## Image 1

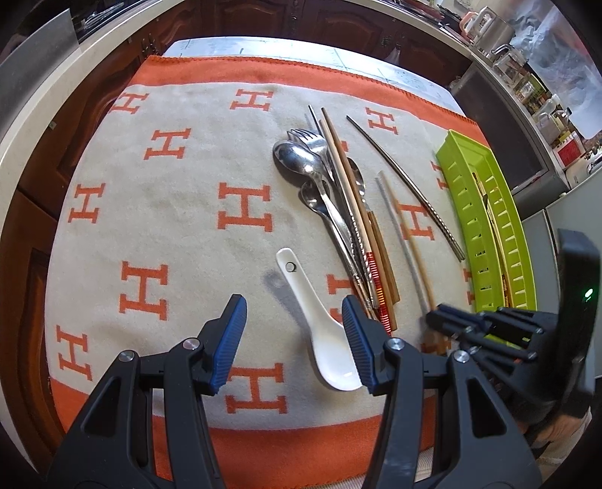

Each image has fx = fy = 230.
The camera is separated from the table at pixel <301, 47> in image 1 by 32.4cm.
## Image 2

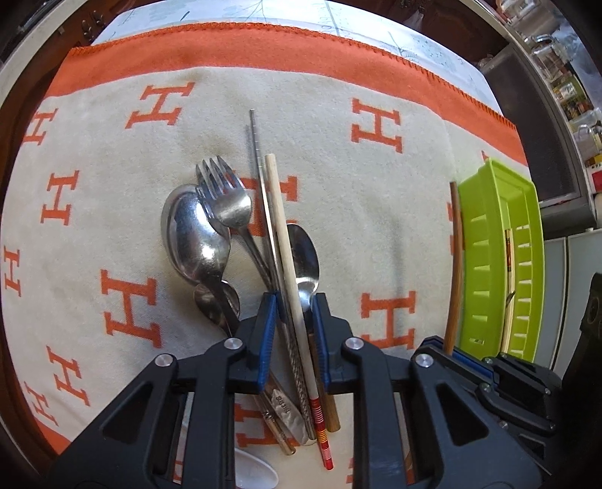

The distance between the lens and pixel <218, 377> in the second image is 5.9cm.
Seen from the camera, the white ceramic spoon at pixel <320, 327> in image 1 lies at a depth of 15.4cm.
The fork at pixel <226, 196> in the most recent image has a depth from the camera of 11.9cm.
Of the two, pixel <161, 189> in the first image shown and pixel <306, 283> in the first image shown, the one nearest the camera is pixel <306, 283> in the first image shown.
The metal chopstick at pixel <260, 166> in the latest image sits 13.3cm from the camera.
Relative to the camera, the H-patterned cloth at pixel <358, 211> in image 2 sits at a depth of 14.0cm.
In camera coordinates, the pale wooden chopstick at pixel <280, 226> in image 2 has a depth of 12.2cm.
